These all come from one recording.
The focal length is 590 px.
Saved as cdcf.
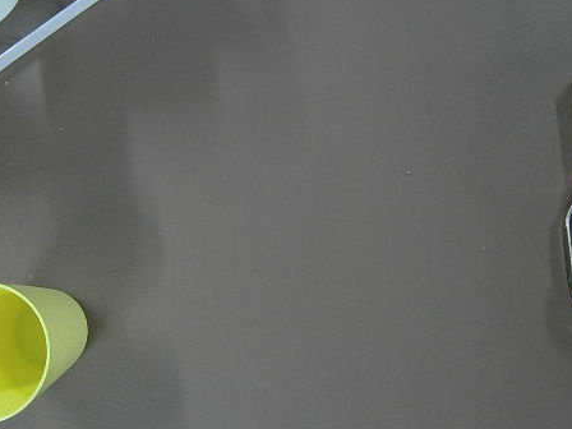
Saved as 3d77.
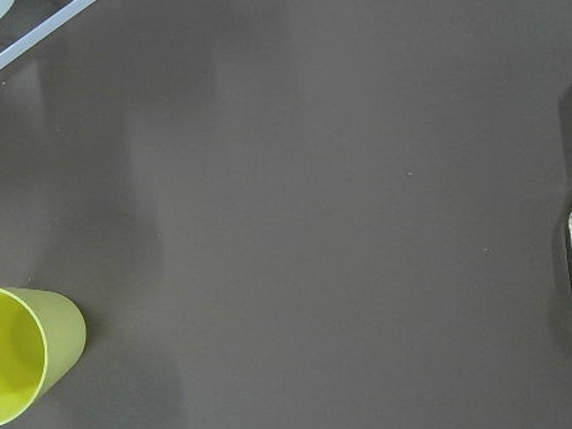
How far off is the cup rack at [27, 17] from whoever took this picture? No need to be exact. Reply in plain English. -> Looks like 413 millimetres.
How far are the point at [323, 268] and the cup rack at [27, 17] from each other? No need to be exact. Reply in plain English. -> It comes to 271 millimetres.
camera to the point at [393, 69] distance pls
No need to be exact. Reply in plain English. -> The point at [393, 69] sits about 399 millimetres away.
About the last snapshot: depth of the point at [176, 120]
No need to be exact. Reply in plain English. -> Around 404 millimetres.
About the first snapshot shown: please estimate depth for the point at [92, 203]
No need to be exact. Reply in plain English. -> Close to 408 millimetres.
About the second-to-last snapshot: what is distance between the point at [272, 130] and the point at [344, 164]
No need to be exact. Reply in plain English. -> Approximately 54 millimetres.
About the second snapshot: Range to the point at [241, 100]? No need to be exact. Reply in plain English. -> 403 millimetres.
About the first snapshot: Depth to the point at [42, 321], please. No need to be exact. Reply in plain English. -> That's 325 millimetres.
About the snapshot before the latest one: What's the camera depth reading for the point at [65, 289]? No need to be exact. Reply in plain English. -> The depth is 406 millimetres.
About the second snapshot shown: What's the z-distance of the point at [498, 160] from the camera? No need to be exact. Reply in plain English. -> Maybe 392 millimetres.
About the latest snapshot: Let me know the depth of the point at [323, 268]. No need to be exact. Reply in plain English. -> Approximately 394 millimetres.
